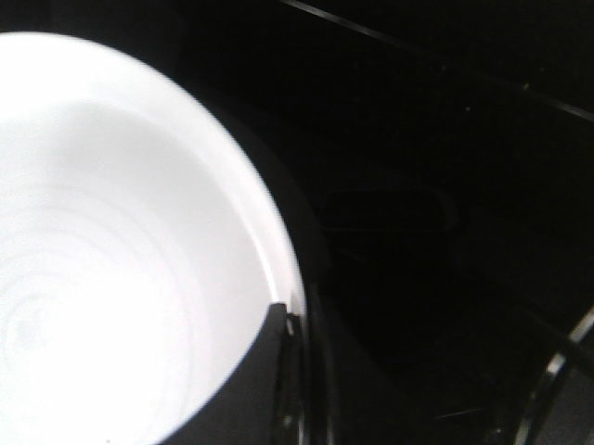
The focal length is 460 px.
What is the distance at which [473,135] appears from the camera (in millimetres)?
128

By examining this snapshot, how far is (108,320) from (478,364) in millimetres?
108

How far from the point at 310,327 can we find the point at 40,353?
9.4 centimetres

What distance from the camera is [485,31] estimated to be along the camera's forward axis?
0.419 ft

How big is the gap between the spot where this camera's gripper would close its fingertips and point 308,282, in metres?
0.021

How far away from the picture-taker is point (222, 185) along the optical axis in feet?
0.429

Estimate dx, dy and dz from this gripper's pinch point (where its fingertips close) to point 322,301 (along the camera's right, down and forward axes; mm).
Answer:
(4, -10, -4)

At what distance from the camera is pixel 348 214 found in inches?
5.30

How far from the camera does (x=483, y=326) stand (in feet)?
0.412

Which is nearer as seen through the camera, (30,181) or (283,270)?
(283,270)

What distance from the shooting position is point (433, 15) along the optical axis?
0.428 ft

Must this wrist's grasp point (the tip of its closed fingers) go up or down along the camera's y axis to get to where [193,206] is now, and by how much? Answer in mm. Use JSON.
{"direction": "up", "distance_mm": 34}

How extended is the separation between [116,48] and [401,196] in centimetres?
10.4

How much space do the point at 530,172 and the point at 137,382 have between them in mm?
127

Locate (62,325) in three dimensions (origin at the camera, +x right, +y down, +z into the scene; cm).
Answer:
(-7.1, 3.5, 14.2)

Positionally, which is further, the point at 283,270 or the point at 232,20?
the point at 232,20

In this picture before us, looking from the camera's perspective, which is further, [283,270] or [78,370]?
[78,370]

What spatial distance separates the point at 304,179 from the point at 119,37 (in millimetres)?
78

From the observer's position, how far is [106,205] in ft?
0.469

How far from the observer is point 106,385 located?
139 millimetres

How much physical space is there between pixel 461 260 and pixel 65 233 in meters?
0.120

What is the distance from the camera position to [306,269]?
13.5 cm

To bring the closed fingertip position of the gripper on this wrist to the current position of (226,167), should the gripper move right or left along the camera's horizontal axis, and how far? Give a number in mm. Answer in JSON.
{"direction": "left", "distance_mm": 22}

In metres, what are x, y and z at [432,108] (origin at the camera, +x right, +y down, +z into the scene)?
(0.039, -0.029, 0.130)

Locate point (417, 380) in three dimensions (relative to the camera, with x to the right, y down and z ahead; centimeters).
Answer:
(3.4, 4.7, 12.9)
